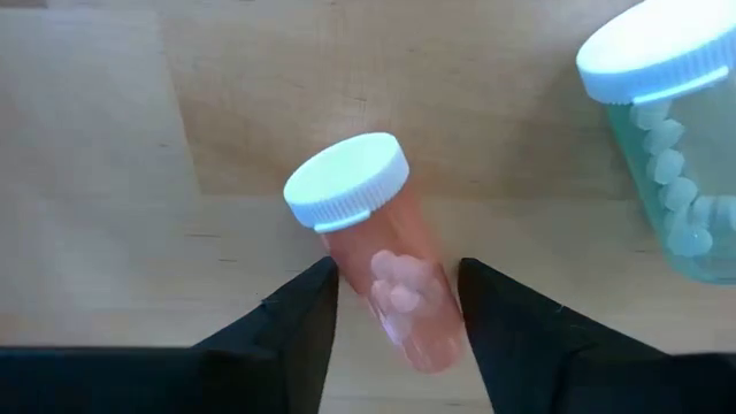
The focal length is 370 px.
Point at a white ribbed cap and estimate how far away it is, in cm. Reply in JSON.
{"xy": [346, 182], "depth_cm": 8.0}
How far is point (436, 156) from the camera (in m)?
0.10
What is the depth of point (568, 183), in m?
0.10
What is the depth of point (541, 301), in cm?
7.6
